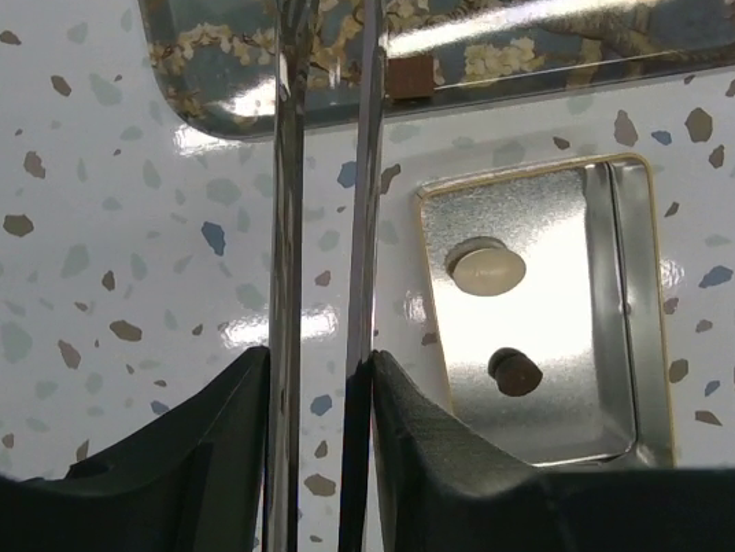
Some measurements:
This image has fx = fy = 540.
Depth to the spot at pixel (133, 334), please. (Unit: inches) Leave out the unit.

13.1

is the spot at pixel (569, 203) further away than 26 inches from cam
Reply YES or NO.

NO

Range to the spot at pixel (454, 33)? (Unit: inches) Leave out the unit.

11.3

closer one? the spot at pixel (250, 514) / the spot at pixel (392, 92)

spot at pixel (250, 514)

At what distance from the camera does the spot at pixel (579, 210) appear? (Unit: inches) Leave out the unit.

12.2

